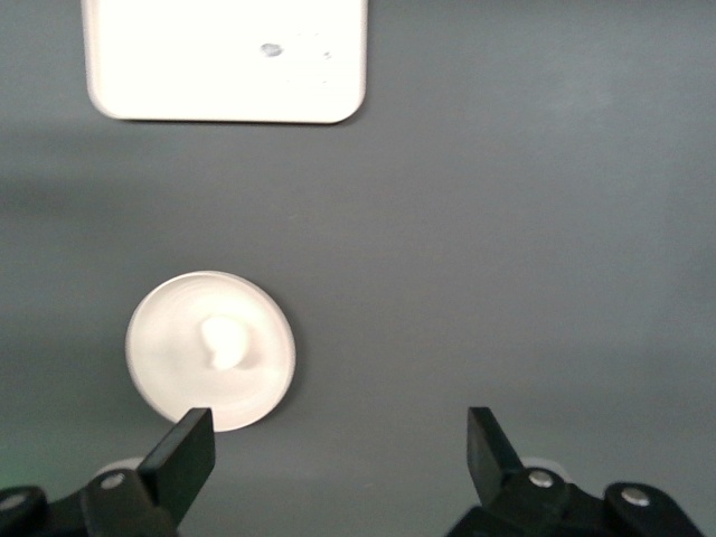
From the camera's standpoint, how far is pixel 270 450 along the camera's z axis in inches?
21.85

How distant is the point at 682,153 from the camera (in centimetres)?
49.3

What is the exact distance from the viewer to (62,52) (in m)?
0.487

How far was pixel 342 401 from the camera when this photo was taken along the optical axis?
0.543 metres

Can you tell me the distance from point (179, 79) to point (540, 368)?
21.55 inches

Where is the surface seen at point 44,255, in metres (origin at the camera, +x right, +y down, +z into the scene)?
(-0.385, -0.018, 0.521)

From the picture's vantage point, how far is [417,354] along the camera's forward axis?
533 millimetres

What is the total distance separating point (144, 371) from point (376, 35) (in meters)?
0.486

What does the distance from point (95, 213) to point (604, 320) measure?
0.627 m

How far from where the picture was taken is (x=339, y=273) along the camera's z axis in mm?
520

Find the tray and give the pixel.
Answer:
(203, 66)

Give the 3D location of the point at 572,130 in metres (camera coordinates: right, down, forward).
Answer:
(0.242, -0.160, 0.491)

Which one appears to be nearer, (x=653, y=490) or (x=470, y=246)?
(x=653, y=490)

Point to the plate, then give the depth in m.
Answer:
(157, 336), 0.530 m

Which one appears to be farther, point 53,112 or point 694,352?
point 694,352

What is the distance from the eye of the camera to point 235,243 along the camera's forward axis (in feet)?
1.695

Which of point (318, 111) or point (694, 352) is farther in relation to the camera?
point (694, 352)

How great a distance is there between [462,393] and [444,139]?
309 mm

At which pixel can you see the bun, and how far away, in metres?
[225,340], 0.529 metres

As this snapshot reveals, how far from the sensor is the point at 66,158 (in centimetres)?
50.4
